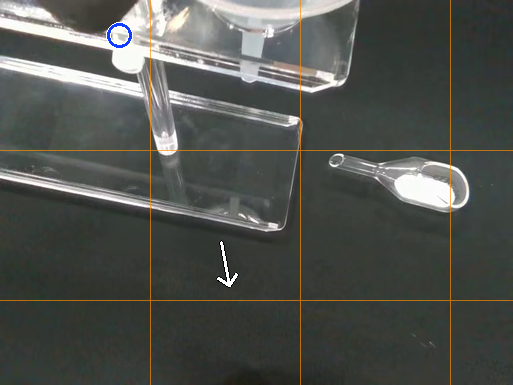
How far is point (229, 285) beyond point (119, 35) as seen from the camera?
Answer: 147 millimetres
